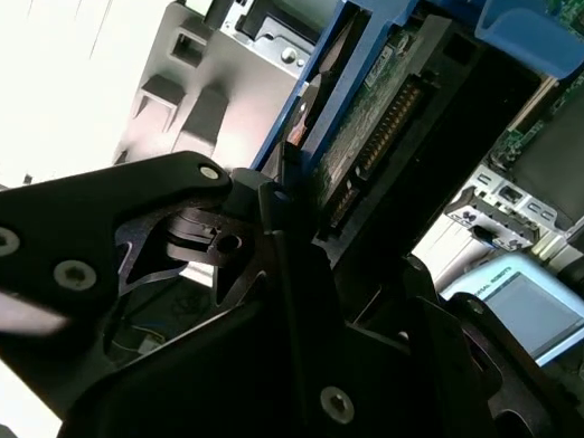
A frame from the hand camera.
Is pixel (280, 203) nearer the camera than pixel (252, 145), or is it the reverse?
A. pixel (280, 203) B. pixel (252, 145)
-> A.
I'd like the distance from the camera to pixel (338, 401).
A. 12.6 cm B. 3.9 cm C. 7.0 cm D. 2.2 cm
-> C.
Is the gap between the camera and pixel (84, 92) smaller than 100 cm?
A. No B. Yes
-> B.
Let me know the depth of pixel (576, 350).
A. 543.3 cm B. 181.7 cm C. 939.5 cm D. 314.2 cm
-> B.
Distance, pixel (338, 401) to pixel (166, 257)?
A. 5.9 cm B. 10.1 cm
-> A.
